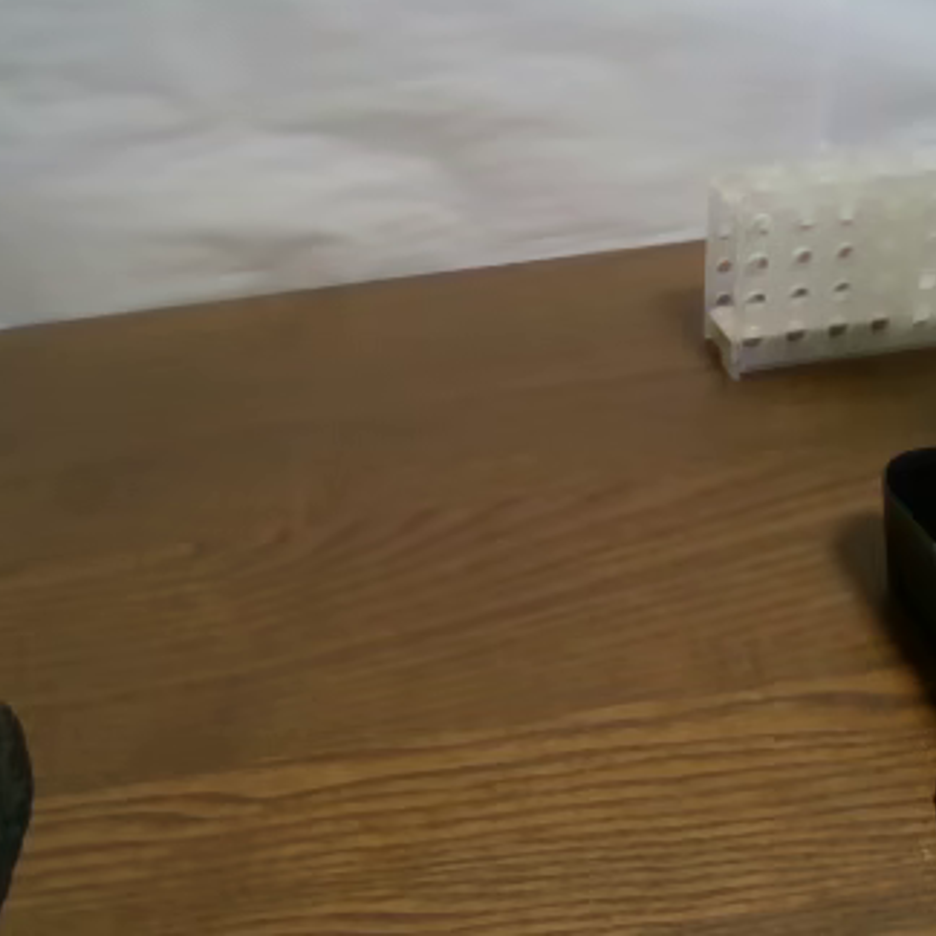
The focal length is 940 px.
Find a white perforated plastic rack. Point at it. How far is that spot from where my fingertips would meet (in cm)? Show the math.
Where the fingertips would meet: at (480, 763), depth ≈ 9.7 cm
White perforated plastic rack: at (905, 255), depth ≈ 45.3 cm
Ahead = object depth − fingertip depth = 45.3 − 9.7 = 35.6 cm
Right of the fingertips ≈ 20.7 cm
Down from the fingertips ≈ -11.5 cm
Straight-line distance = √(ahead² + right² + down²) = √(35.6² + 20.7² + (-11.5)²) = 42.8 cm
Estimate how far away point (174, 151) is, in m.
0.580
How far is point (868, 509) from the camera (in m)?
0.377
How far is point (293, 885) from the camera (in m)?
0.262
